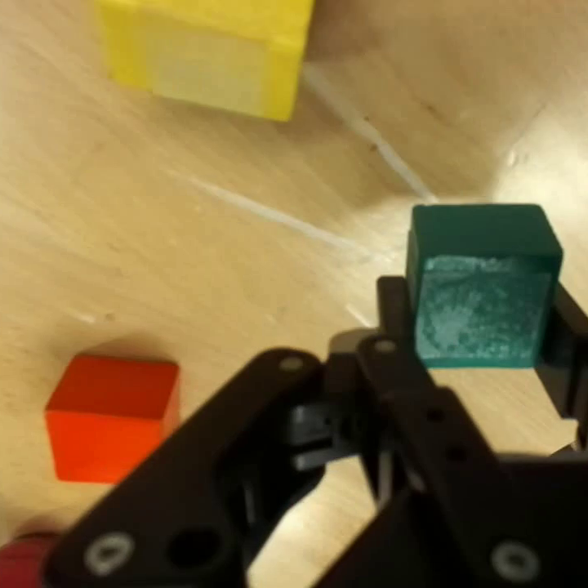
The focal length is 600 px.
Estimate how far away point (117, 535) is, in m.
0.078
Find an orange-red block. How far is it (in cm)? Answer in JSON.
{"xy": [112, 409], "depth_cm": 19.4}
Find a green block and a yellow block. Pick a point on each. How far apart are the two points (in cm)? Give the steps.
Green block: at (486, 254), depth: about 12.9 cm
Yellow block: at (210, 51), depth: about 11.9 cm
Offset across the image: about 6.9 cm
Depth offset = 12.9 - 11.9 = 1.0 cm
Distance = sqrt(offset across the image^2 + depth offset^2) = sqrt(6.9^2 + 1.0^2) = 7.0 cm
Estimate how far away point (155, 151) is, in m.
0.168
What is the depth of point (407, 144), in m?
0.168
